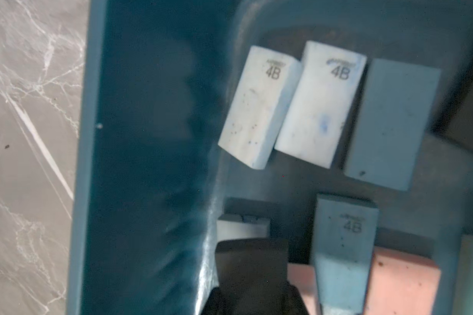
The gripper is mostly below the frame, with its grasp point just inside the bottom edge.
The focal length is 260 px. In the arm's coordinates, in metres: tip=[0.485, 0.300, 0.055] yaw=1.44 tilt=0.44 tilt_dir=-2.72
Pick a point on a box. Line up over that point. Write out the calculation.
Box: pixel (134, 88)
Going straight down, the gripper lands at: (257, 301)
Gap right in the image: about -0.033 m
Gap up in the image: about 0.070 m
Image right, in the arm's axes = (cos(yaw), sin(yaw)) = (cos(1.44), sin(1.44)) = (0.130, 0.991)
Image up, in the arm's axes = (-sin(yaw), cos(yaw)) = (-0.991, 0.130)
Move = gap right * image right + gap up * image up = -0.033 * (0.130, 0.991) + 0.070 * (-0.991, 0.130) = (-0.074, -0.024) m
New position = tip + move = (0.485, 0.300) + (-0.074, -0.024) = (0.411, 0.276) m
Length of the move = sqrt((-0.074)^2 + (-0.024)^2) = 0.078 m
Lined up before moving (within 0.02 m)? 0.078 >= 0.02, so no
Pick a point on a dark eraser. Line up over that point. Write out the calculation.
Dark eraser: pixel (251, 267)
Going straight down, the gripper lands at: (257, 301)
Gap right in the image: about -0.001 m
Gap up in the image: about 0.016 m
Image right, in the arm's axes = (cos(yaw), sin(yaw)) = (cos(1.44), sin(1.44)) = (0.130, 0.991)
Image up, in the arm's axes = (-sin(yaw), cos(yaw)) = (-0.991, 0.130)
Move = gap right * image right + gap up * image up = -0.001 * (0.130, 0.991) + 0.016 * (-0.991, 0.130) = (-0.016, 0.001) m
New position = tip + move = (0.485, 0.300) + (-0.016, 0.001) = (0.469, 0.301) m
Length of the move = sqrt((-0.016)^2 + 0.001^2) = 0.016 m
Lined up before moving (within 0.02 m)? 0.016 < 0.02, so yes
